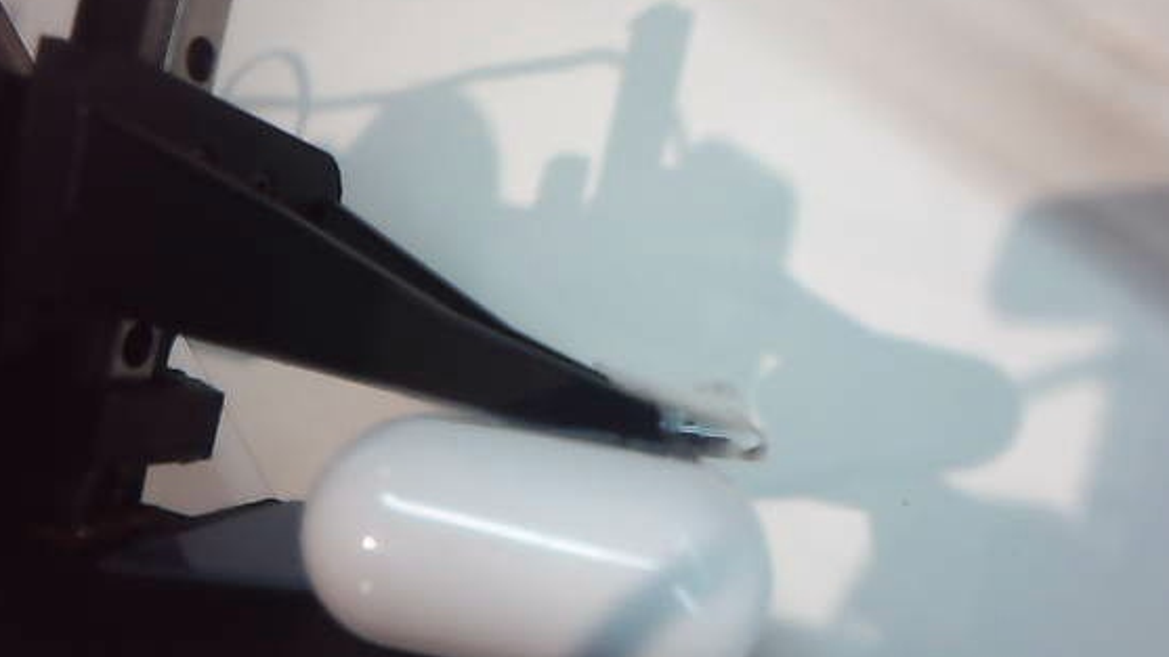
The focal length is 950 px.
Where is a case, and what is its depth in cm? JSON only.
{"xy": [536, 553], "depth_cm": 8.3}
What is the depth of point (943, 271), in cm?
20.5
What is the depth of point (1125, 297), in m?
0.185
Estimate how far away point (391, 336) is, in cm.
11.1
